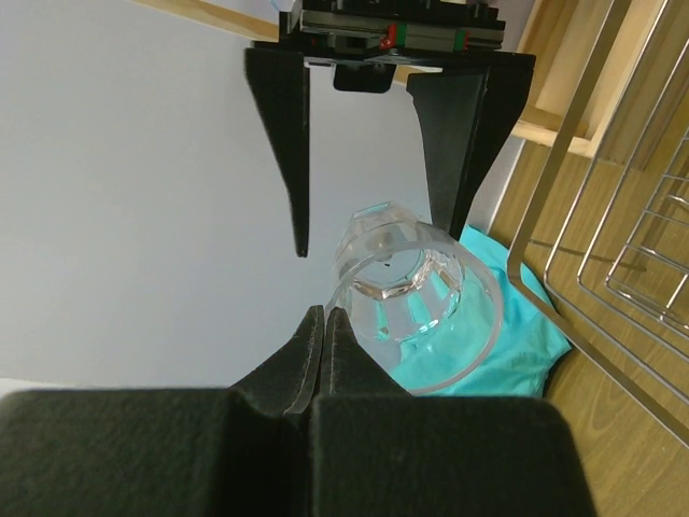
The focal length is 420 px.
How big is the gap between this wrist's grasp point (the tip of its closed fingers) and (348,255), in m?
0.023

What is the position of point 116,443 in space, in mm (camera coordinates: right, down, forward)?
(-17, 13, 31)

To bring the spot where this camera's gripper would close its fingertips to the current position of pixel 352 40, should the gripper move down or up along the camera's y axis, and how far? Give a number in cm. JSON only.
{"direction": "up", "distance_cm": 10.4}

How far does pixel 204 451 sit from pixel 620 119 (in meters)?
0.430

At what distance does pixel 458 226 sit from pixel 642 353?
26.8 centimetres

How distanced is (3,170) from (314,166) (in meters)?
0.403

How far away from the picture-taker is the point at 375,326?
178mm

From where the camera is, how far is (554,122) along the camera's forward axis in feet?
1.467

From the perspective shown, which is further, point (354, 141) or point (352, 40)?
point (354, 141)

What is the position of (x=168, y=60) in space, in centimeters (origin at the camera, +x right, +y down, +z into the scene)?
(-22.0, -24.9, 51.3)

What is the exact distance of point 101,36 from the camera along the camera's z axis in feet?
1.630

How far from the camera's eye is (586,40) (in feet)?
1.597

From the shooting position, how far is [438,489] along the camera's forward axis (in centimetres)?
2.9

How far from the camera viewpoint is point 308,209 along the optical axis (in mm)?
171

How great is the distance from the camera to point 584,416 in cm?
39.1

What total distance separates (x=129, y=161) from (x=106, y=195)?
0.196ft

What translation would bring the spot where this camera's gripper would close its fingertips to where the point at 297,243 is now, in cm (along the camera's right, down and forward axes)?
(-1.5, -2.7, 2.9)

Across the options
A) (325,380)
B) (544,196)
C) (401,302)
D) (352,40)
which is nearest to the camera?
(325,380)

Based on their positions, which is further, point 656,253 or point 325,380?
point 656,253

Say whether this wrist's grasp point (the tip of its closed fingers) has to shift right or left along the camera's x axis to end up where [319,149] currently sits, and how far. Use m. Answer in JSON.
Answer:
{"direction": "left", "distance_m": 0.032}

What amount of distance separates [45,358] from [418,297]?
2.305ft

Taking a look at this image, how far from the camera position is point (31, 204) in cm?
55.9

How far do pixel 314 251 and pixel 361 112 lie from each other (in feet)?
0.679

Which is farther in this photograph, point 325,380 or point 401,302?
point 401,302

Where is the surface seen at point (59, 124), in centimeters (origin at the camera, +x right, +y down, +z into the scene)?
(-36.4, -17.6, 52.7)

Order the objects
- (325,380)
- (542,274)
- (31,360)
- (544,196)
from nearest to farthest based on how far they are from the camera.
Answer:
(325,380)
(544,196)
(542,274)
(31,360)

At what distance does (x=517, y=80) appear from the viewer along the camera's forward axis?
0.166 metres
